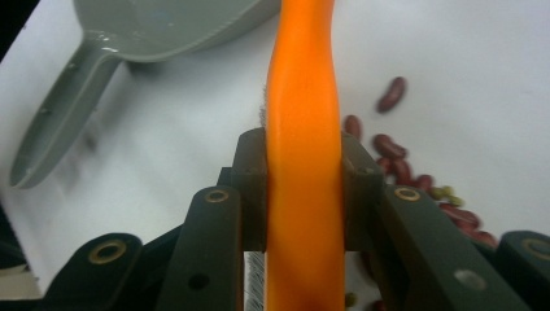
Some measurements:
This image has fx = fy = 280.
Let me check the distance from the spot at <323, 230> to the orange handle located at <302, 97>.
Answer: Roughly 1.3 inches
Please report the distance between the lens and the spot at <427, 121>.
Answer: Roughly 4.8 inches
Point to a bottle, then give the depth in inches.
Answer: Not in the image
